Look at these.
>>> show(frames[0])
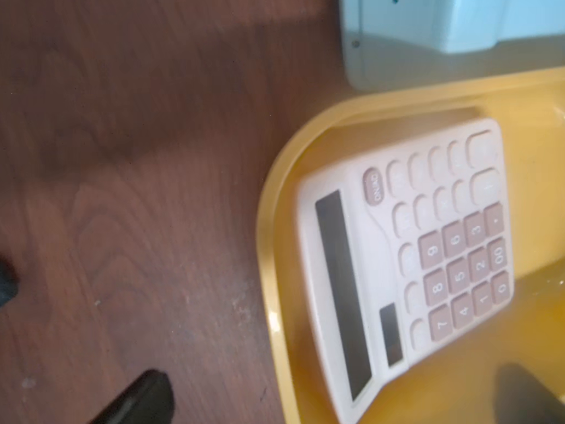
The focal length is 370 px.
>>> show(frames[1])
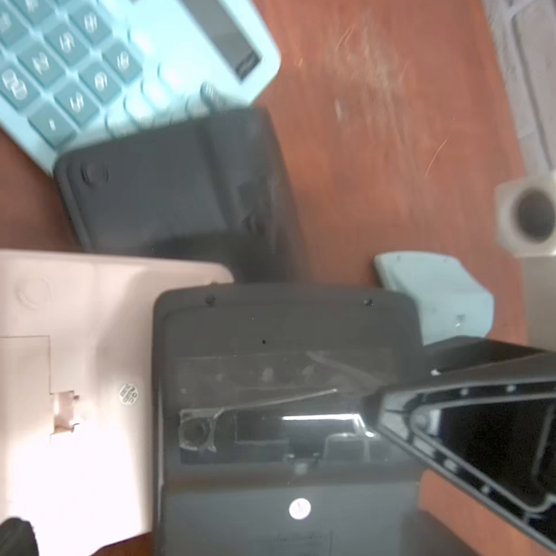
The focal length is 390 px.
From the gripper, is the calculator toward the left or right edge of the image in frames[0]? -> right
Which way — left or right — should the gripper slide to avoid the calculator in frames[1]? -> right
